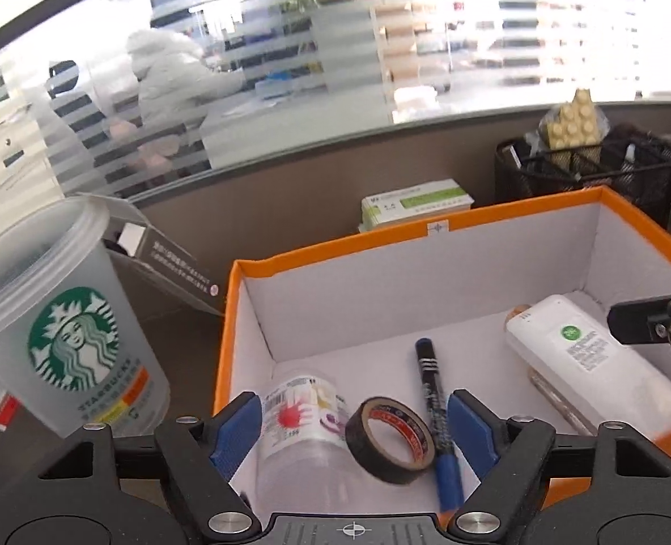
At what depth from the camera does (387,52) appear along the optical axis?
33.7 cm

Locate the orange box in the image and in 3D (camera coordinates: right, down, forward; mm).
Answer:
(525, 214), at (136, -43, 283)

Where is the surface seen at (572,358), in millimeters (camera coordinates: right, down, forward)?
(138, 49, 215)

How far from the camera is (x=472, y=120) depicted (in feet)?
1.229

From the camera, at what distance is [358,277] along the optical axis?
11.76 inches

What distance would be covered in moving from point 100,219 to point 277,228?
0.186 metres

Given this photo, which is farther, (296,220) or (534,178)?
(296,220)

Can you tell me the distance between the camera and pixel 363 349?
0.336m

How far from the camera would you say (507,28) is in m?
0.332

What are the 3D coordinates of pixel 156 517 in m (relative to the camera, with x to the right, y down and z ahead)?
(-0.030, 0.040, 0.057)

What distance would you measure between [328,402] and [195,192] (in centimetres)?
23.5

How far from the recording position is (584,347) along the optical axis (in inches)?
8.61

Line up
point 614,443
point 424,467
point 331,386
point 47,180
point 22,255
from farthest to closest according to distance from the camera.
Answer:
point 47,180 > point 22,255 > point 331,386 > point 424,467 > point 614,443

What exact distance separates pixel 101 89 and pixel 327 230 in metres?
0.259

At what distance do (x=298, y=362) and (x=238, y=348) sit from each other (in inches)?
4.07

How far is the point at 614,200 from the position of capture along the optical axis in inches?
10.47

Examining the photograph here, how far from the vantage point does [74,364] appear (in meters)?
0.235

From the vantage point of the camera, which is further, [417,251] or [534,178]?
[534,178]
